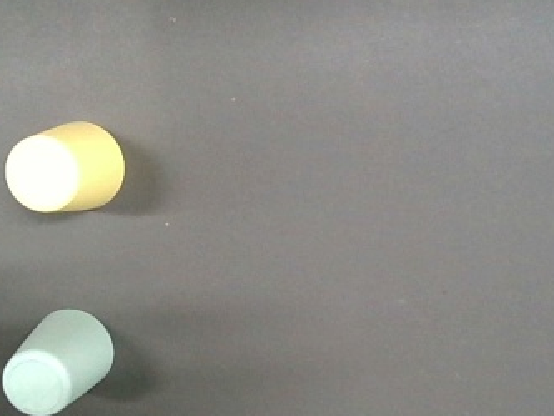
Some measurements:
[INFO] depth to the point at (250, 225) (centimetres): 56.2
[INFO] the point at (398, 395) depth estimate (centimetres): 57.9
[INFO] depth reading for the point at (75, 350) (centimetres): 52.9
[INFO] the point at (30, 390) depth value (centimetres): 50.0
